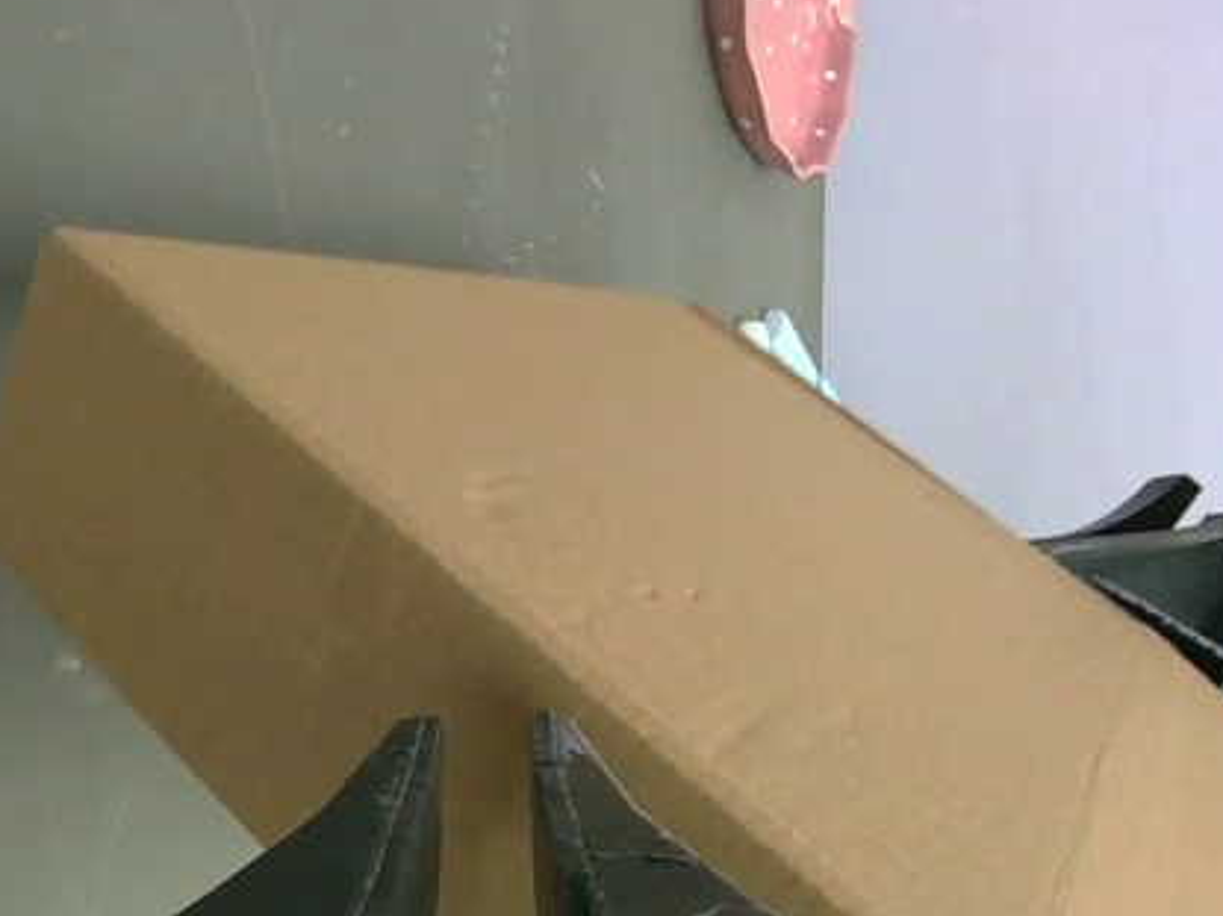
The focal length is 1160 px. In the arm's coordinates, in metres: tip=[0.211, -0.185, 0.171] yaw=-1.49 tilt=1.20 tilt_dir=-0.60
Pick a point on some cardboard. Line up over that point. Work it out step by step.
Cardboard: pixel (328, 499)
Spot straight below the gripper: (288, 716)
Offset right in the picture ≈ 0.002 m
Offset up in the picture ≈ 0.031 m
Picture right, in the arm's axes = (cos(yaw), sin(yaw)) = (cos(-1.49), sin(-1.49)) = (0.081, -0.997)
Picture up, in the arm's axes = (-sin(yaw), cos(yaw)) = (0.997, 0.081)
Move = offset right · picture right + offset up · picture up = 0.002 · (0.081, -0.997) + 0.031 · (0.997, 0.081) = (0.031, 0.001) m
Target = tip + move = (0.211, -0.185) + (0.031, 0.001) = (0.242, -0.184) m
Distance to move = √(0.031² + 0.001²) = 0.031 m
Lined up before the move (within 0.02 m)? 0.031 ≥ 0.02, so no
